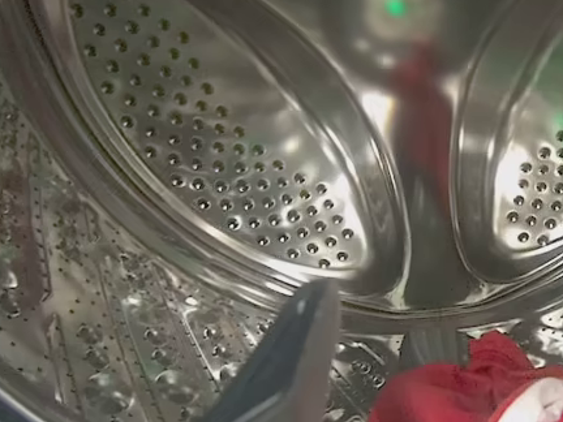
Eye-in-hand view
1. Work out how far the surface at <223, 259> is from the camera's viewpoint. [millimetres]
Close to 546 mm.
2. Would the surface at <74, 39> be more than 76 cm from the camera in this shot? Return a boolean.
false
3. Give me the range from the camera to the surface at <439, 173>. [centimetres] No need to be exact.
Somewhere near 48 cm.
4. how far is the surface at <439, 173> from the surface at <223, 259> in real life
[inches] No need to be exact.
Best guess: 8 in.
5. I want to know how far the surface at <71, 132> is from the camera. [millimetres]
The surface at <71, 132> sits about 516 mm away.
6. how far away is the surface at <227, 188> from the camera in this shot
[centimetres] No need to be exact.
53 cm from the camera.
